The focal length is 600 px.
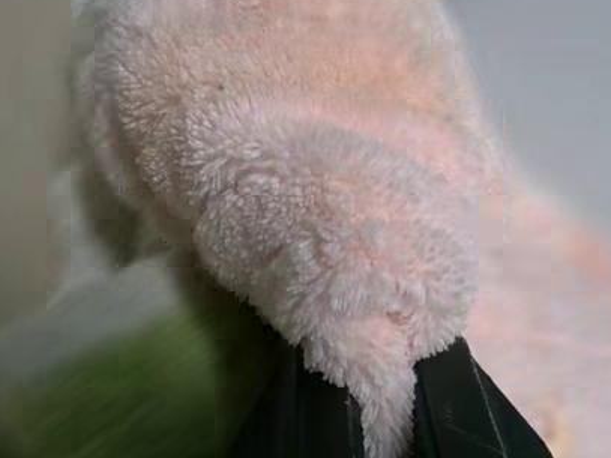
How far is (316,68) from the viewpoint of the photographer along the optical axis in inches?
3.88

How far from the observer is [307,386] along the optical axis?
0.221 feet

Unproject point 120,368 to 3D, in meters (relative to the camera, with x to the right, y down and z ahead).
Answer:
(-0.027, 0.020, 0.084)

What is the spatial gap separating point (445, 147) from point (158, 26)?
0.181 feet

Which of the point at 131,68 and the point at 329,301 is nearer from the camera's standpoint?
the point at 329,301

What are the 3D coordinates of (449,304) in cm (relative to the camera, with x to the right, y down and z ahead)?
(1.8, 1.0, 7.4)

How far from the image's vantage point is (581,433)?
0.391 ft

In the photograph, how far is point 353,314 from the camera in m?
0.070

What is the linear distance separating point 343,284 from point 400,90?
0.166ft

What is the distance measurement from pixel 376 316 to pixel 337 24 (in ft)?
0.200

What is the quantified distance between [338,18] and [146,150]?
4.4 cm

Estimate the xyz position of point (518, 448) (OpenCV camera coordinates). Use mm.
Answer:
(25, 26, 67)

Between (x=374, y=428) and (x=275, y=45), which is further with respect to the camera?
(x=275, y=45)

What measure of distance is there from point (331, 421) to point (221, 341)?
0.073 feet

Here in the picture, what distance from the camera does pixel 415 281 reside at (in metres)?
0.073

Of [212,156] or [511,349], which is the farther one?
[511,349]

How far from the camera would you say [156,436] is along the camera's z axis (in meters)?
0.082

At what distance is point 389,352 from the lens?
2.70 inches

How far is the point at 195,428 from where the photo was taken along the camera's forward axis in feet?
0.267

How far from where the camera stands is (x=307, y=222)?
3.00 inches
